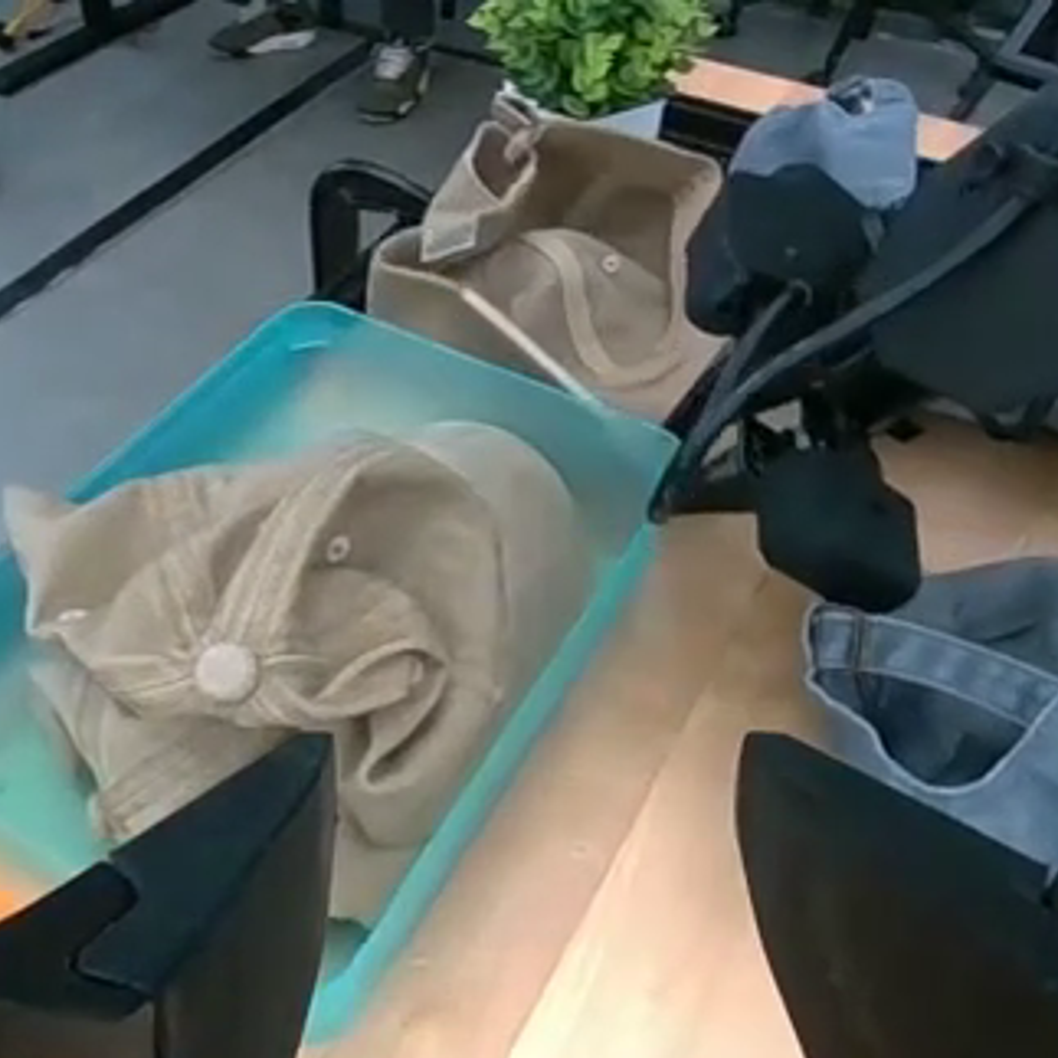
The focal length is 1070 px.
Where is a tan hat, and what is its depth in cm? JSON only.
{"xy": [329, 591], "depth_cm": 30.8}
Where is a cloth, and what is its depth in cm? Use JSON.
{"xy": [571, 201], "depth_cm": 54.9}
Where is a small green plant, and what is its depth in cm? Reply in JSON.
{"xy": [591, 54], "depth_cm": 54.9}
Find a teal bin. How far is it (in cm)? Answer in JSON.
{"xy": [329, 375], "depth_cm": 47.3}
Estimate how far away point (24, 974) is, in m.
0.061
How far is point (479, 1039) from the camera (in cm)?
32.2
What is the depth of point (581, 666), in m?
0.381
